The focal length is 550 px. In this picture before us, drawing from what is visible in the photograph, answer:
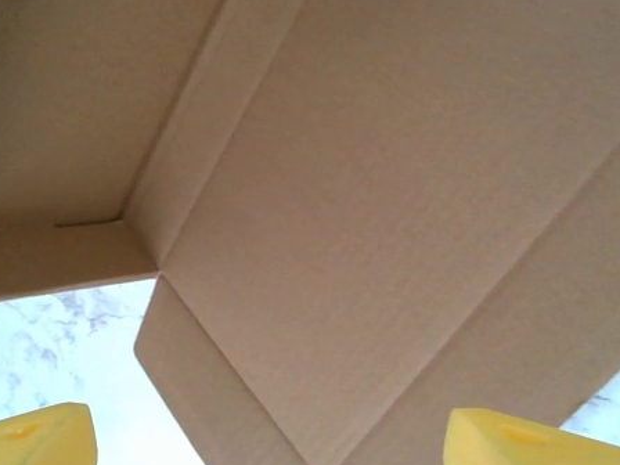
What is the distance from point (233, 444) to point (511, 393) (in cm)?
15.9

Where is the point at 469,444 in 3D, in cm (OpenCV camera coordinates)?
(2.4, 3.2, 8.5)

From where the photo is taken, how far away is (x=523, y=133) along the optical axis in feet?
0.712

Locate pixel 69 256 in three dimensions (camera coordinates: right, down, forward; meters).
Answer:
(-0.136, 0.014, 0.299)

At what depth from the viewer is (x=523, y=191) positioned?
0.713 feet

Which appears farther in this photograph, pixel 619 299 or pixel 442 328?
pixel 442 328

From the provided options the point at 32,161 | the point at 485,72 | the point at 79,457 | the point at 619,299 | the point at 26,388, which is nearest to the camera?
the point at 79,457

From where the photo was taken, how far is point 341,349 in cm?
26.4

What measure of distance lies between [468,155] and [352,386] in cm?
11.8

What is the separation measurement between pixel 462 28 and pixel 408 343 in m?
0.136

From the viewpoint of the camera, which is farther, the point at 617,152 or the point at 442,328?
the point at 442,328

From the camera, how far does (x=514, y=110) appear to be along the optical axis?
0.718 feet

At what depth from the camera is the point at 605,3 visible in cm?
20.2

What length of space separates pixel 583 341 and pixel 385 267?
0.082 meters

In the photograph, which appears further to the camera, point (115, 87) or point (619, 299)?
point (115, 87)

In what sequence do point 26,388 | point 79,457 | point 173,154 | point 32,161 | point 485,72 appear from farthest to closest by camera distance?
point 26,388 → point 173,154 → point 32,161 → point 485,72 → point 79,457

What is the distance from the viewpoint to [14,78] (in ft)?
0.754

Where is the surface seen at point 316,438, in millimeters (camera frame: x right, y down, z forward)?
(3, 101, 272)

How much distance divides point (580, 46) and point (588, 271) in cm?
8.3

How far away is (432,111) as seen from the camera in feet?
0.777

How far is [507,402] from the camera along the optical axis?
0.221 m

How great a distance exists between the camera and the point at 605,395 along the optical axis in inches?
7.96

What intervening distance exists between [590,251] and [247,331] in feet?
0.563
